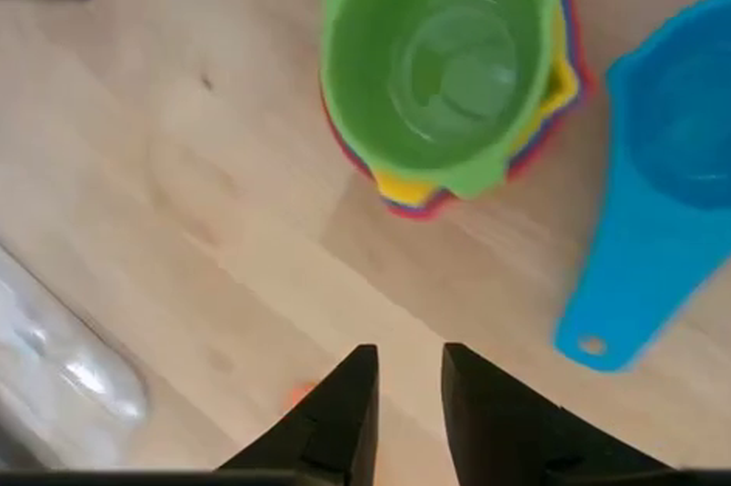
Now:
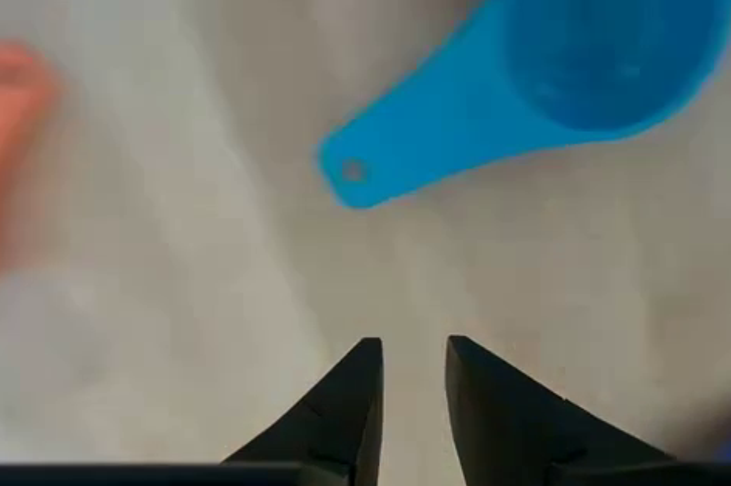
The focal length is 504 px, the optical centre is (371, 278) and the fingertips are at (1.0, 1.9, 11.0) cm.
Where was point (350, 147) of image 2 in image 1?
[581, 325]
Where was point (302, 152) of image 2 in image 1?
[539, 347]
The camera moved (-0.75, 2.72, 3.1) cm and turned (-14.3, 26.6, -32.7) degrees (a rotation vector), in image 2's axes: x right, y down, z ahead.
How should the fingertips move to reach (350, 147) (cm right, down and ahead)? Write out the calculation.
In image 1: (581, 325)
Lens distortion: small
With the camera's turn undone = (581, 325) rotated by (14.3, -26.6, 32.7) degrees = (327, 239)
Shift in y = 239 − 147 = 92 px
Pixels from centre = 239 − 278 = -39 px
Depth = (focal length × move down − pixels from centre × move ahead) / shift = (504 × 2.72 − (-39) × 3.1) / 92 = (1370.88 − (-120.9)) / 92 = 1491.78 / 92 = 16.2 cm
Right of the camera = (x − centre x) × depth / focal length = (350 − 371) × 16.2 / 504 = -0.7 cm
Down from the camera = (y − centre y) × depth / focal length = (147 − 278) × 16.2 / 504 = -4.2 cm
Offset = (right, down, depth) − fingertips = (-0.7, -4.2, 16.2) − (1.0, 1.9, 11.0) = (-1.7, -6.1, 5.2) cm
Between the fingers? no
